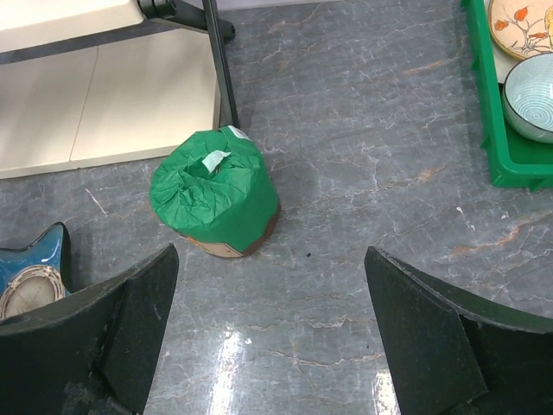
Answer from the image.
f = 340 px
Seen from the wrist camera, is moving the green roll toward the cream bottom board @ <122, 101> a move to the right or to the left?
A: right
B: left
B
Is the cream bottom board @ <122, 101> farther from the camera or closer to it than the green roll?
A: farther
B: closer
A
is the green roll more than 110 millimeters across
A: Yes
B: No
A
Image-space vertical direction needed to move the green roll onto the cream bottom board @ <122, 101>: up or down?
A: up
B: down
A
